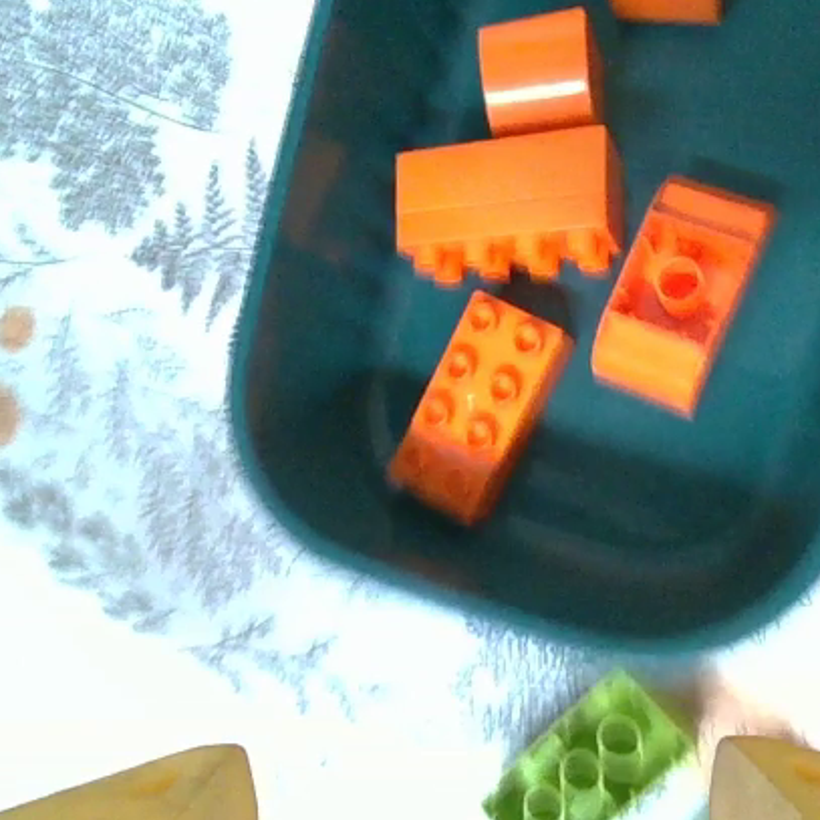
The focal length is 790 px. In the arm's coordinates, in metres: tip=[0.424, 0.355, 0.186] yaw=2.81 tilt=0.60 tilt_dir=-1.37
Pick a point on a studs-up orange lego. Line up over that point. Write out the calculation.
Studs-up orange lego: pixel (504, 357)
Where the gripper would land: (612, 653)
Gap right in the picture: about -0.036 m
Gap up in the picture: about 0.081 m
Picture right, in the arm's axes = (cos(yaw), sin(yaw)) = (cos(2.81), sin(2.81)) = (-0.946, 0.326)
Picture up, in the arm's axes = (-sin(yaw), cos(yaw)) = (-0.326, -0.946)
Move = gap right * picture right + gap up * picture up = -0.036 * (-0.946, 0.326) + 0.081 * (-0.326, -0.946) = (0.008, -0.088) m
Target = tip + move = (0.424, 0.355) + (0.008, -0.088) = (0.432, 0.267) m
Distance to move = sqrt(0.008^2 + (-0.088)^2) = 0.088 m
Lined up before moving (within 0.02 m)? 0.088 >= 0.02, so no
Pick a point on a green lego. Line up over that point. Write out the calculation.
Green lego: pixel (613, 744)
Where the gripper would land: (612, 653)
Gap right in the picture: about -0.007 m
Gap up in the picture: about -0.034 m
Picture right, in the arm's axes = (cos(yaw), sin(yaw)) = (cos(2.81), sin(2.81)) = (-0.946, 0.326)
Picture up, in the arm's axes = (-sin(yaw), cos(yaw)) = (-0.326, -0.946)
Move = gap right * picture right + gap up * picture up = -0.007 * (-0.946, 0.326) + (-0.034) * (-0.326, -0.946) = (0.018, 0.030) m
Target = tip + move = (0.424, 0.355) + (0.018, 0.030) = (0.442, 0.385) m
Distance to move = sqrt(0.018^2 + 0.030^2) = 0.035 m
Lined up before moving (within 0.02 m)? 0.035 >= 0.02, so no
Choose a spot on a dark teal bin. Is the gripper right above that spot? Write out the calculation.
Dark teal bin: pixel (649, 528)
Where the gripper would land: (612, 653)
Gap right in the picture: about 0.003 m
Gap up in the picture: about 0.028 m
Picture right, in the arm's axes = (cos(yaw), sin(yaw)) = (cos(2.81), sin(2.81)) = (-0.946, 0.326)
Picture up, in the arm's axes = (-sin(yaw), cos(yaw)) = (-0.326, -0.946)
Move = gap right * picture right + gap up * picture up = 0.003 * (-0.946, 0.326) + 0.028 * (-0.326, -0.946) = (-0.012, -0.026) m
Target = tip + move = (0.424, 0.355) + (-0.012, -0.026) = (0.412, 0.329) m
Distance to move = sqrt((-0.012)^2 + (-0.026)^2) = 0.029 m
Lined up (within 0.02 m)? 0.029 >= 0.02, so no
